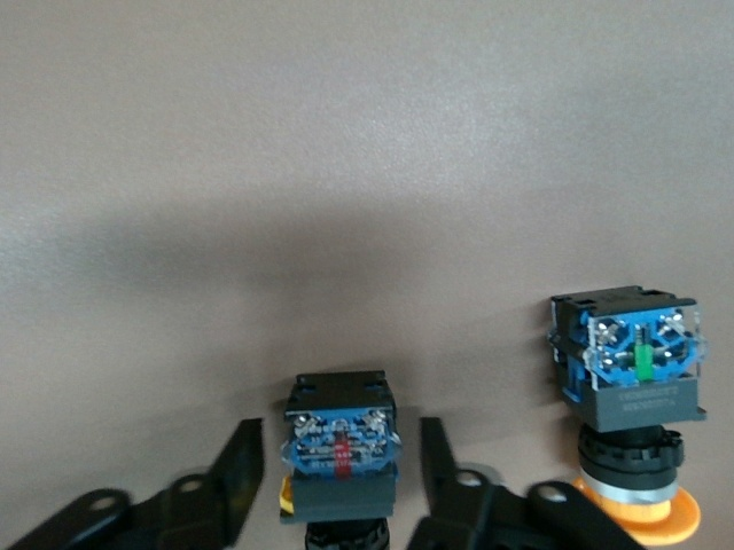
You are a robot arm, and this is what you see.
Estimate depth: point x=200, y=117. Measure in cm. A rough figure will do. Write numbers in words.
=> Fourteen centimetres
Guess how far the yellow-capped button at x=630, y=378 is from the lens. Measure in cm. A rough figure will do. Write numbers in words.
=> Thirteen centimetres
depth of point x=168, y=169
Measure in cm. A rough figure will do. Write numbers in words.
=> Fourteen centimetres
